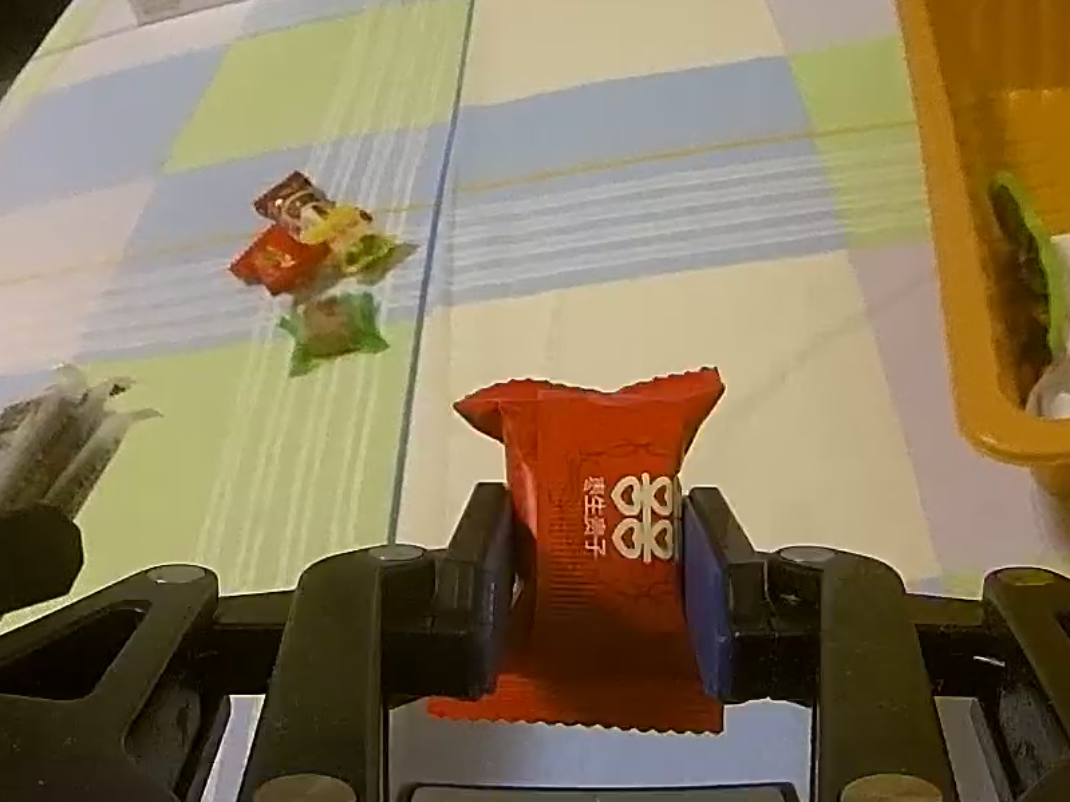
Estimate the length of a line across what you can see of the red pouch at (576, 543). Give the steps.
Real size ~ 4.9 cm
Opposite edges: (576, 388), (576, 722)
Apparent size = 722 - 388 = 334 px
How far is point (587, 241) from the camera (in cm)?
42.4
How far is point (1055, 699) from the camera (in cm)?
6.6
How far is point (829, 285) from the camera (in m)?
0.374
